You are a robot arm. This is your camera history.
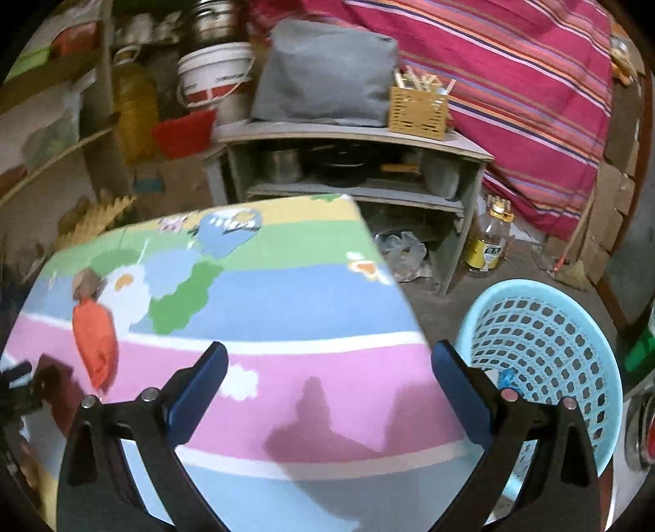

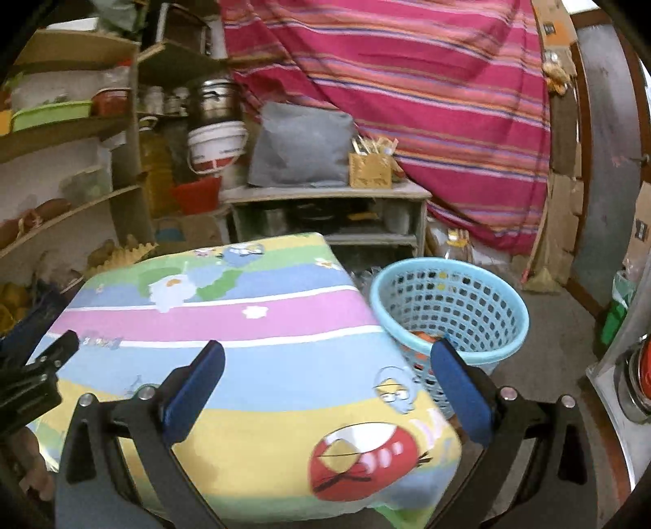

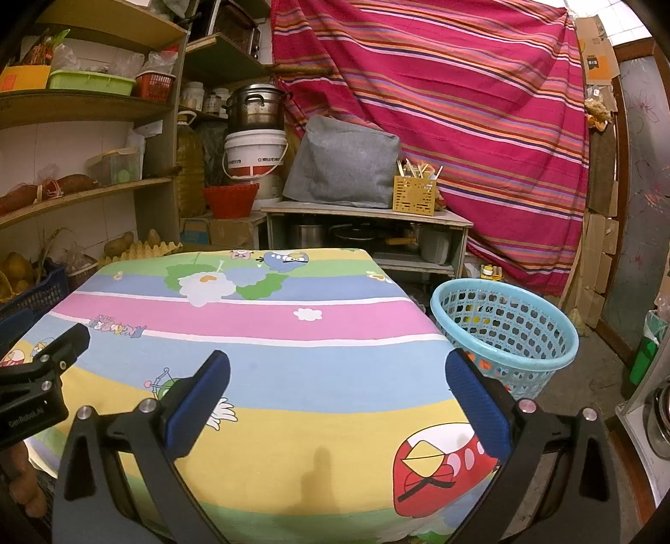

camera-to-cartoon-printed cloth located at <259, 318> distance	356 mm
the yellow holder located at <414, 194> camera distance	889 mm
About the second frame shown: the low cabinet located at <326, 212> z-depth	1020 mm
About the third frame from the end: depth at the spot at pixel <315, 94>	618 mm
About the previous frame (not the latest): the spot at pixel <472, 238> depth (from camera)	1324 mm
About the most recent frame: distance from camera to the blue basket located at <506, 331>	431 mm
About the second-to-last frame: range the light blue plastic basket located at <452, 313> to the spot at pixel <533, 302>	1107 mm
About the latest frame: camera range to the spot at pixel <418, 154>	1122 mm
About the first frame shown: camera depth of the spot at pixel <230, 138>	630 mm
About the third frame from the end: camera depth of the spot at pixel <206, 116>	603 mm
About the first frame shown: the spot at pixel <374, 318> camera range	231 mm
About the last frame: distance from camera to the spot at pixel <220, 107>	1106 mm
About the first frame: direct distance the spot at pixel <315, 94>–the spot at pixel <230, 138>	282 mm
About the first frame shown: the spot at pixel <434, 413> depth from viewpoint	158 mm
